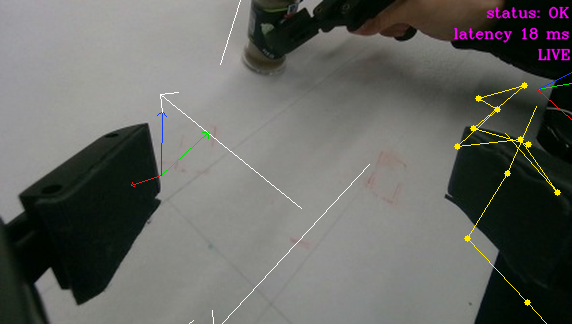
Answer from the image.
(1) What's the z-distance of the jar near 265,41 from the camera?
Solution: 9.5 in
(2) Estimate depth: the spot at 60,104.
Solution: 8.3 in
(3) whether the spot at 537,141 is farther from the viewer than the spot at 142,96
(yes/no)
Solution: yes
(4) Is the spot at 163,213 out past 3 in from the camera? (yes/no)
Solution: yes
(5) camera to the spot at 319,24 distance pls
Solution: 8.8 in
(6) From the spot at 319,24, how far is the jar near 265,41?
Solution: 1.8 in
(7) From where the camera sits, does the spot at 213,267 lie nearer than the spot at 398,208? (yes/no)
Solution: yes
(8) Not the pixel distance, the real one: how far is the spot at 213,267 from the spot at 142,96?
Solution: 5.7 in
